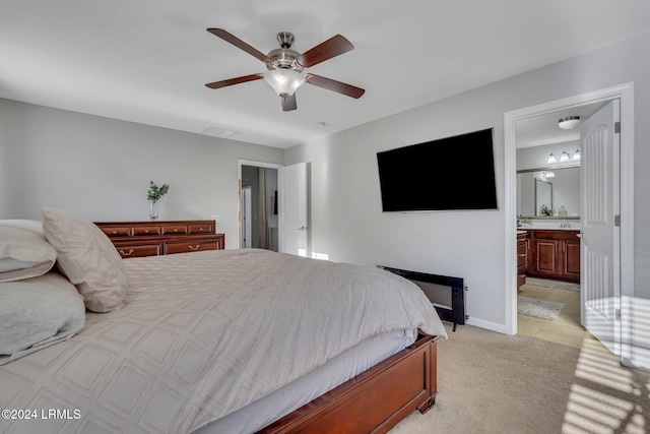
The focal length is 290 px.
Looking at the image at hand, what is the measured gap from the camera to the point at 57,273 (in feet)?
3.56

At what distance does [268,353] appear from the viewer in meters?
1.05

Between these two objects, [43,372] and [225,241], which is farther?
[225,241]

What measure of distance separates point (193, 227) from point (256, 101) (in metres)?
1.92

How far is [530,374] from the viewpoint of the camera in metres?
2.11

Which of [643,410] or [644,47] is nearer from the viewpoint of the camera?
[643,410]

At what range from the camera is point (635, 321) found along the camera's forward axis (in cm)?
219

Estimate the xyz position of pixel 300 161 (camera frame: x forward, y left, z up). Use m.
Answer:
(5.31, 0.46, 1.03)

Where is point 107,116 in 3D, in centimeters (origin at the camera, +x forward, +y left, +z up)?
(372, 281, 130)

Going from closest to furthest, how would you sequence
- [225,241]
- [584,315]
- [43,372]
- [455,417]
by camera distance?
[43,372]
[455,417]
[584,315]
[225,241]

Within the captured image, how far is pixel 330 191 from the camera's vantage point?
4723mm

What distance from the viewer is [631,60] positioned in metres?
2.21

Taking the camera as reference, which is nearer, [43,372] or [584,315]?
[43,372]

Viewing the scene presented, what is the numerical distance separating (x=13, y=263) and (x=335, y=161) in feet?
13.3

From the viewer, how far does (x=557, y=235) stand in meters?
4.91

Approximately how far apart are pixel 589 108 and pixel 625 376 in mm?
2231

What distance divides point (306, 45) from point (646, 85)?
256 centimetres

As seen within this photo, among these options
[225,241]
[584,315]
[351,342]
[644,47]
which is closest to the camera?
[351,342]

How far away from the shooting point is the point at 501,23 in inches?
79.5

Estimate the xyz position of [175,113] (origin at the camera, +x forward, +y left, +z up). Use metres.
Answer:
(3.63, 1.88, 1.30)

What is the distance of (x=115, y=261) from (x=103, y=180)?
10.3 feet

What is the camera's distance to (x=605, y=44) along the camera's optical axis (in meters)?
2.27

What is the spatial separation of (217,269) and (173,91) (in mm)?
2237
